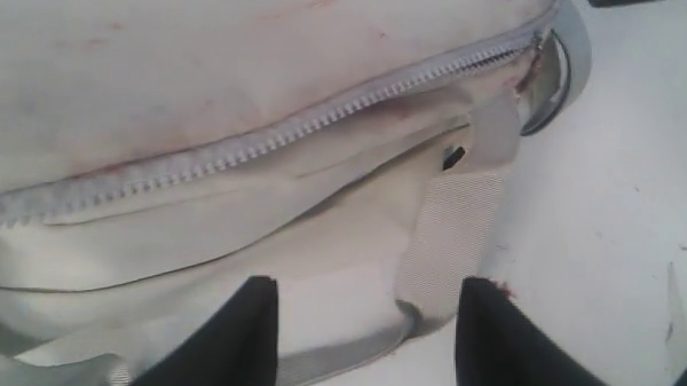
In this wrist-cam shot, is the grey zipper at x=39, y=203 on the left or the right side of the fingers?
left
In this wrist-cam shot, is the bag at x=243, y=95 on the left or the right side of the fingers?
left
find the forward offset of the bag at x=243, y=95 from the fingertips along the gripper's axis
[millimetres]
91 millimetres
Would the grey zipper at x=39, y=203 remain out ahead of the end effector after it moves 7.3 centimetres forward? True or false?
false
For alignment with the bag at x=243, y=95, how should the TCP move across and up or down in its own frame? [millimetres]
44 millimetres to the left and 24 millimetres up
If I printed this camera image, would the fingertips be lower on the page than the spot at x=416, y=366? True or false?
false
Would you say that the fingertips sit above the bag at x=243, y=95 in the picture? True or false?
false
